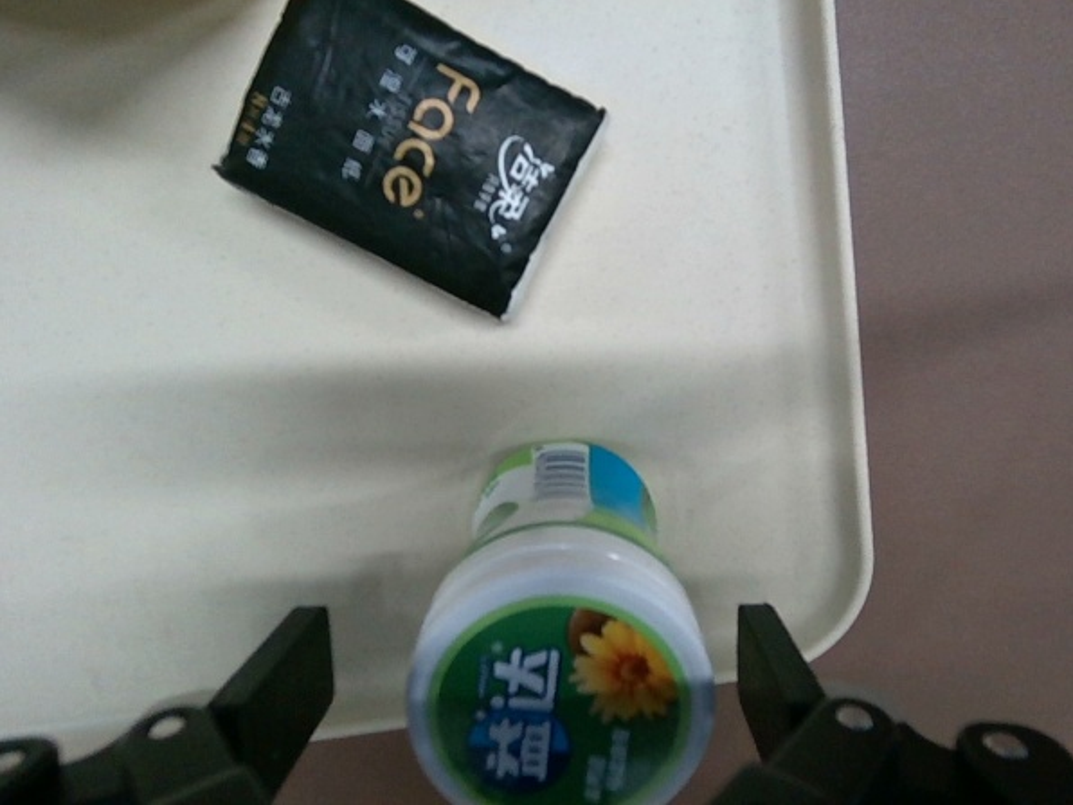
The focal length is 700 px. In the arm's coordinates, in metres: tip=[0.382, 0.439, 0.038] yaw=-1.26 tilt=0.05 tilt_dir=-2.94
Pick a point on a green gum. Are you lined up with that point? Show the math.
Green gum: pixel (562, 690)
Going straight down, the gripper lands at: (540, 612)
Gap right in the picture ~ 0.006 m
Gap up in the picture ~ 0.002 m
Picture right, in the arm's axes = (cos(yaw), sin(yaw)) = (cos(-1.26), sin(-1.26)) = (0.306, -0.952)
Picture up, in the arm's axes = (-sin(yaw), cos(yaw)) = (0.952, 0.306)
Move = gap right * picture right + gap up * picture up = 0.006 * (0.306, -0.952) + 0.002 * (0.952, 0.306) = (0.004, -0.005) m
New position = tip + move = (0.382, 0.439) + (0.004, -0.005) = (0.386, 0.434) m
Length of the move = sqrt(0.004**2 + (-0.005)**2) = 0.006 m
Lined up (within 0.02 m)? 0.006 < 0.02, so yes
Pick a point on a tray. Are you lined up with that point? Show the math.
Tray: pixel (162, 537)
Going straight down, the gripper lands at: (540, 612)
Gap right in the picture ~ -0.114 m
Gap up in the picture ~ 0.000 m
Picture right, in the arm's axes = (cos(yaw), sin(yaw)) = (cos(-1.26), sin(-1.26)) = (0.306, -0.952)
Picture up, in the arm's axes = (-sin(yaw), cos(yaw)) = (0.952, 0.306)
Move = gap right * picture right + gap up * picture up = -0.114 * (0.306, -0.952) + 0.000 * (0.952, 0.306) = (-0.035, 0.109) m
New position = tip + move = (0.382, 0.439) + (-0.035, 0.109) = (0.347, 0.548) m
Length of the move = sqrt((-0.035)**2 + 0.109**2) = 0.114 m
Lined up (within 0.02 m)? 0.114 >= 0.02, so no
